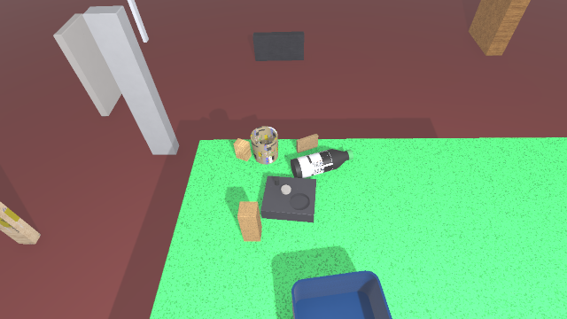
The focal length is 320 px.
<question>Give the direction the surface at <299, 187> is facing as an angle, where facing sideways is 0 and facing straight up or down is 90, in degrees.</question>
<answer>90°</answer>
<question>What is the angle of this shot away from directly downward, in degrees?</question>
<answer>42°</answer>
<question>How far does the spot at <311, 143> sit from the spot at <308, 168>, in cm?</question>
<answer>12.1 cm</answer>
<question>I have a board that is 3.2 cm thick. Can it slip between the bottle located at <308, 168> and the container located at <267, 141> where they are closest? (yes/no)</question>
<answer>yes</answer>
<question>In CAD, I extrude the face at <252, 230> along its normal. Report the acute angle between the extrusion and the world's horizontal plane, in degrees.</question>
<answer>0°</answer>
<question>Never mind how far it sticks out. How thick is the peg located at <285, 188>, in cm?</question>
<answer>2.6 cm</answer>
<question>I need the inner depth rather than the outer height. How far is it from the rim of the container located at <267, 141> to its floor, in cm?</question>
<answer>8.1 cm</answer>
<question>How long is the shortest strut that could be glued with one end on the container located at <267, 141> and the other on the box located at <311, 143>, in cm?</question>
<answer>5.4 cm</answer>
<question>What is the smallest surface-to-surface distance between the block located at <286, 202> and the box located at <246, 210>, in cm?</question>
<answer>2.6 cm</answer>
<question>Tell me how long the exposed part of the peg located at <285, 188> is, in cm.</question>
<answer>0.7 cm</answer>
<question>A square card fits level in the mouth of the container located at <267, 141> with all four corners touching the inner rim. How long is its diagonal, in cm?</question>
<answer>6.9 cm</answer>
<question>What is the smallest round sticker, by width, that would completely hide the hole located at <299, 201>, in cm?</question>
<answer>5.2 cm</answer>
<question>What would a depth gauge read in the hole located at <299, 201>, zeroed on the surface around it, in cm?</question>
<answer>1.1 cm</answer>
